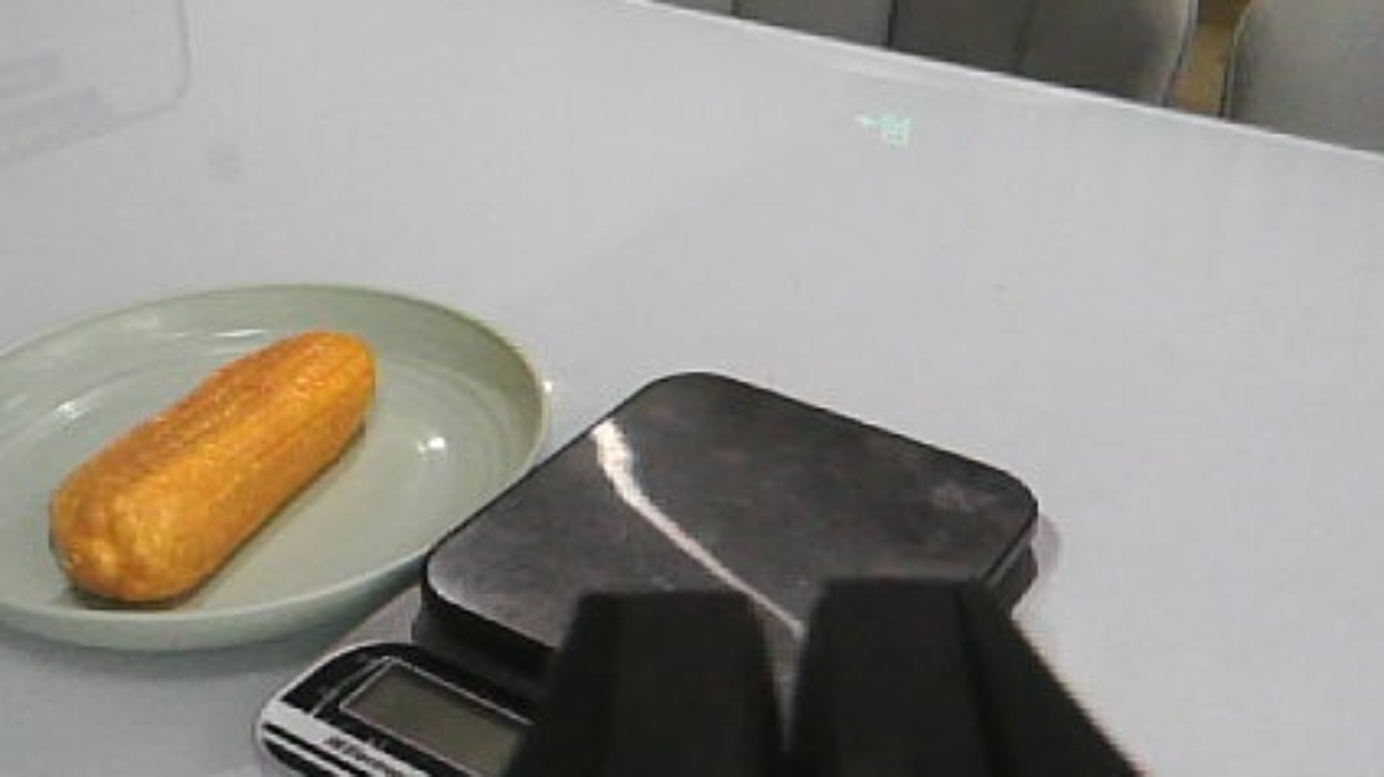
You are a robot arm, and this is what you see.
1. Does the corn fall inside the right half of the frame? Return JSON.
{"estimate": "no"}
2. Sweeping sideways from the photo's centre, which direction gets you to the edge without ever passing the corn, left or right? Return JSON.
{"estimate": "right"}
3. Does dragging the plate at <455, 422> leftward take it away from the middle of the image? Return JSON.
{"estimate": "yes"}
